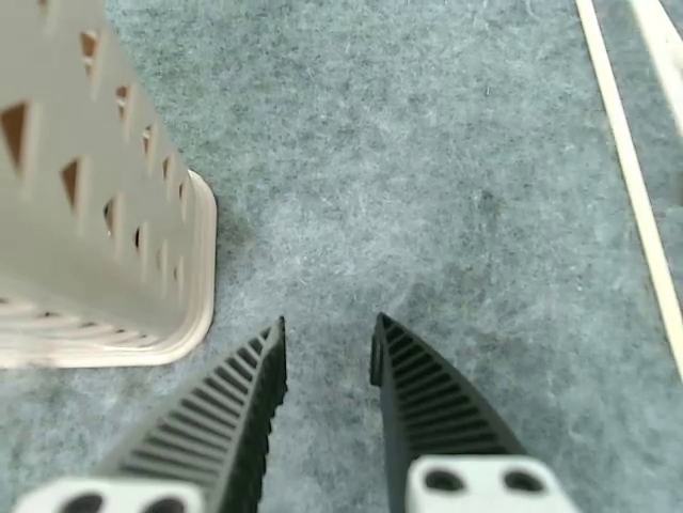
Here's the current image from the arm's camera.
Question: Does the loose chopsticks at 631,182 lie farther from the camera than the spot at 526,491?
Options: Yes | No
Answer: Yes

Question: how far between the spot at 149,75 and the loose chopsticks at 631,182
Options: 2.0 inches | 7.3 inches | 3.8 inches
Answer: 7.3 inches

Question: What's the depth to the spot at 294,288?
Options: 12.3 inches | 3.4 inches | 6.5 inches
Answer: 6.5 inches

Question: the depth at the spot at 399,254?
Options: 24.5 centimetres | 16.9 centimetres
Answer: 16.9 centimetres

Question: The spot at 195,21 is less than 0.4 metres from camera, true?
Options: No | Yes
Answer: Yes

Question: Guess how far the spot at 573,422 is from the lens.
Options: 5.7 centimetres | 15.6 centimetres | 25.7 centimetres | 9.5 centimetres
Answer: 15.6 centimetres

